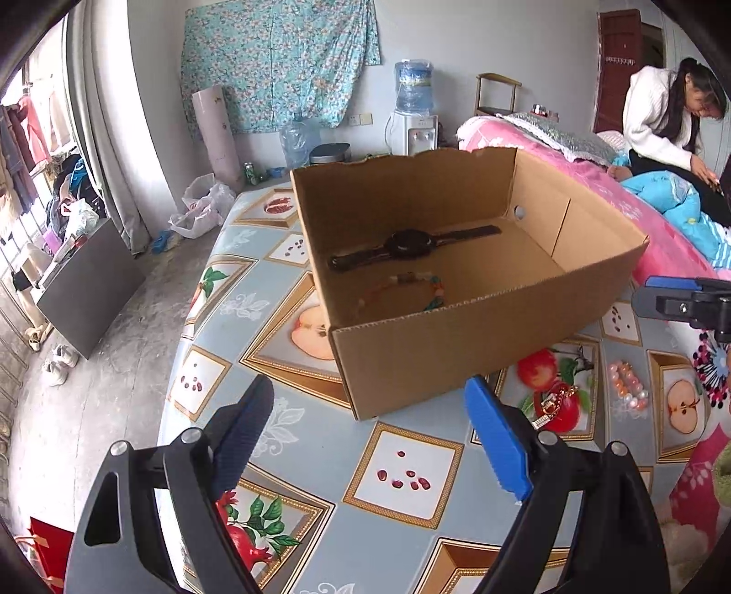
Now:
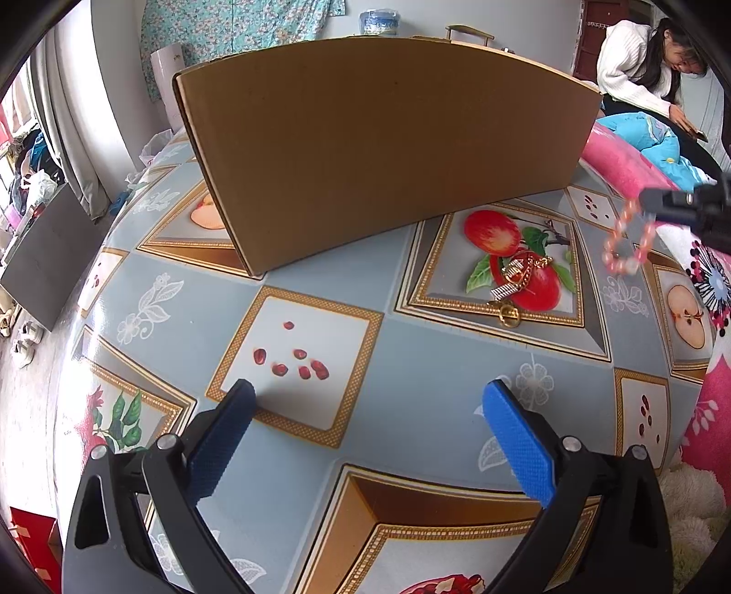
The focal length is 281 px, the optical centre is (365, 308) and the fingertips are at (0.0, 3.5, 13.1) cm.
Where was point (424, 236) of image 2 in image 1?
[489, 381]
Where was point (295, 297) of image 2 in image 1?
[403, 432]
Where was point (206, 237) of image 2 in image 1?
[314, 366]
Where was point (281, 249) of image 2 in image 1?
[389, 405]
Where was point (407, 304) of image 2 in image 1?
[479, 437]
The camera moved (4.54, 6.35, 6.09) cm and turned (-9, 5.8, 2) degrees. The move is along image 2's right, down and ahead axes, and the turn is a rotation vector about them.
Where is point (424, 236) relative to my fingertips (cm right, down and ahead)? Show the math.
Same point in image 1: (489, 381)
Lens distortion: too large to triangulate
Depth by eye ≈ 16.3 cm
Right of the camera = (x − centre x) × depth ÷ focal length = (424 − 365) × 16.3 ÷ 281 = 3.4 cm
Down from the camera = (y − centre y) × depth ÷ focal length = (236 − 308) × 16.3 ÷ 281 = -4.2 cm
From the fingertips = (right, down, depth) − fingertips = (3.4, -4.2, 16.3) − (0.0, 3.5, 13.1) = (3.4, -7.7, 3.2) cm
Between the fingers? no
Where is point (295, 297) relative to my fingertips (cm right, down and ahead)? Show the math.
Same point in image 1: (403, 432)
Lens distortion: too large to triangulate
Depth by eye ≈ 13.9 cm
Right of the camera = (x − centre x) × depth ÷ focal length = (295 − 365) × 13.9 ÷ 281 = -3.5 cm
Down from the camera = (y − centre y) × depth ÷ focal length = (297 − 308) × 13.9 ÷ 281 = -0.5 cm
From the fingertips = (right, down, depth) − fingertips = (-3.5, -0.5, 13.9) − (0.0, 3.5, 13.1) = (-3.5, -4.0, 0.8) cm
Between the fingers? no
